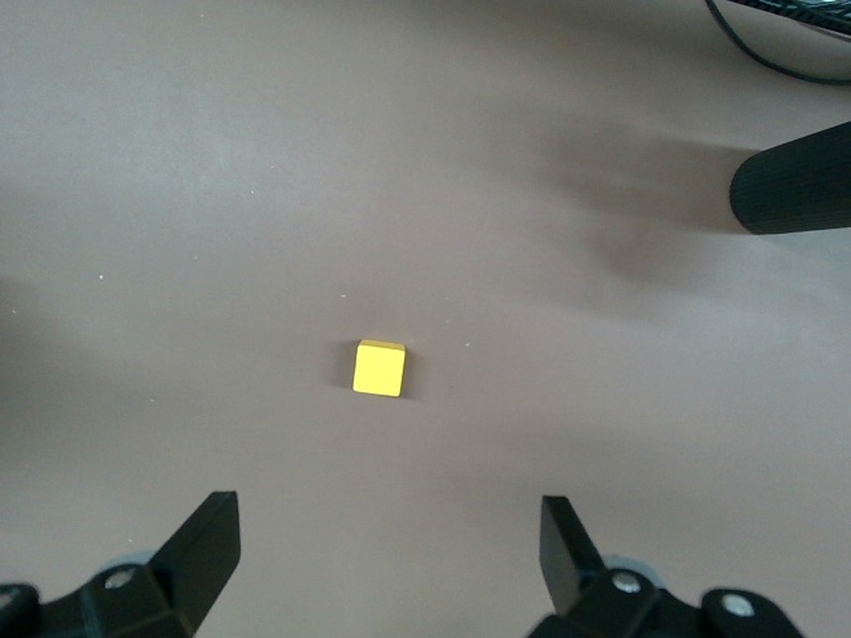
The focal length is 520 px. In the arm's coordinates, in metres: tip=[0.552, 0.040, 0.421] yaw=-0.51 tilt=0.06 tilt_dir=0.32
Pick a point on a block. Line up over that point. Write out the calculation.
Block: pixel (379, 370)
Spot straight below the gripper: (400, 352)
Gap right in the picture ≈ -0.022 m
Gap up in the picture ≈ -0.017 m
Picture right, in the arm's axes = (cos(yaw), sin(yaw)) = (cos(-0.51), sin(-0.51)) = (0.873, -0.488)
Picture up, in the arm's axes = (-sin(yaw), cos(yaw)) = (0.488, 0.873)
Move = gap right × picture right + gap up × picture up = -0.022 × (0.873, -0.488) + (-0.017) × (0.488, 0.873) = (-0.028, -0.004) m
Target = tip + move = (0.552, 0.040) + (-0.028, -0.004) = (0.524, 0.036) m
Distance to move = √((-0.028)² + (-0.004)²) = 0.028 m
Lined up to begin with (within 0.02 m)? 0.028 ≥ 0.02, so no
